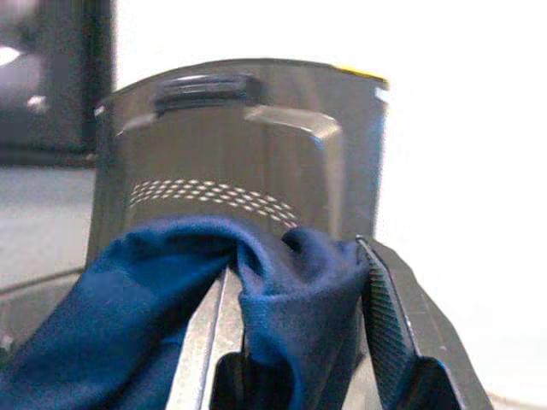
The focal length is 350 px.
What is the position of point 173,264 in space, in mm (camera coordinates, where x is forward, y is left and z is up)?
(91, 26, -17)

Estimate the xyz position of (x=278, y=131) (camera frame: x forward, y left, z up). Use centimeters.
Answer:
(38.3, -0.5, 7.6)

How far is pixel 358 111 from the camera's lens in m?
0.35

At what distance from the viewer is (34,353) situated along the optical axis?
3.53 inches

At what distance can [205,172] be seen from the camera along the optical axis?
45.0cm

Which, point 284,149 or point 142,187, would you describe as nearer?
point 284,149

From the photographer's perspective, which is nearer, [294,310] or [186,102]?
[294,310]

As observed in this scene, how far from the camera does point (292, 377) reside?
6.8 centimetres

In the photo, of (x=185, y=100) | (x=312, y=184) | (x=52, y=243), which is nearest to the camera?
(x=312, y=184)

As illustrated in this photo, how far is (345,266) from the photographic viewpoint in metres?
0.08

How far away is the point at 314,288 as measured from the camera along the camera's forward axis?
70mm

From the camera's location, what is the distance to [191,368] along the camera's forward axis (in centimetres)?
6.2

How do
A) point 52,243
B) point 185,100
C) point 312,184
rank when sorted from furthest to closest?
point 52,243 > point 185,100 > point 312,184

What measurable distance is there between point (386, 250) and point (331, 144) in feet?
0.88

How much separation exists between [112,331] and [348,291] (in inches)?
2.38

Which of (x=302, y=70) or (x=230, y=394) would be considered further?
(x=302, y=70)

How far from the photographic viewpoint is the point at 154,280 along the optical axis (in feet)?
0.30

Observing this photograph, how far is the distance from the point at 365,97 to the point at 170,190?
0.29 m

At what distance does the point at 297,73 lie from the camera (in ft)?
1.23

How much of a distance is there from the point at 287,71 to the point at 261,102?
1.80 inches

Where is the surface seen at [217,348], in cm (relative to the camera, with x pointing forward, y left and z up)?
(6.5, 1.1, -2.8)

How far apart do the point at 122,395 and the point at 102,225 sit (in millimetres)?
525
